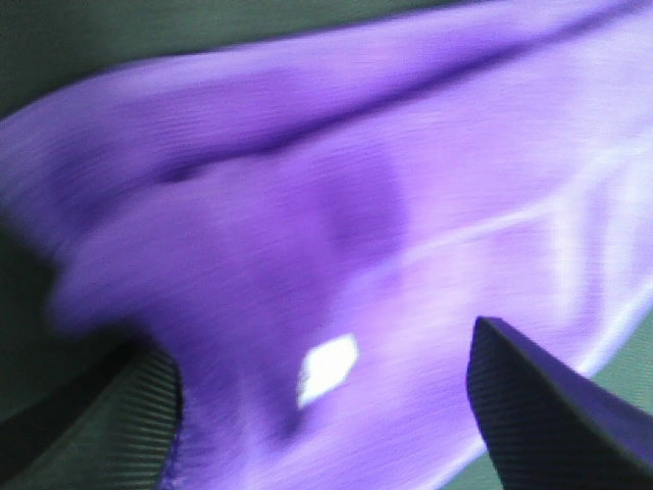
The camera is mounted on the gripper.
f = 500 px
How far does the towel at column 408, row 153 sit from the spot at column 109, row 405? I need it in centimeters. 9.3cm
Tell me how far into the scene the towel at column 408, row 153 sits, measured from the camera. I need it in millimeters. 137mm
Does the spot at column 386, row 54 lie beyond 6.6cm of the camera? yes
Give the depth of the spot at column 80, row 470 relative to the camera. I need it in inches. 2.8in
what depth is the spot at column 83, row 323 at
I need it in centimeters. 10.0cm
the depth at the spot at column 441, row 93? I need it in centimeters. 14.1cm
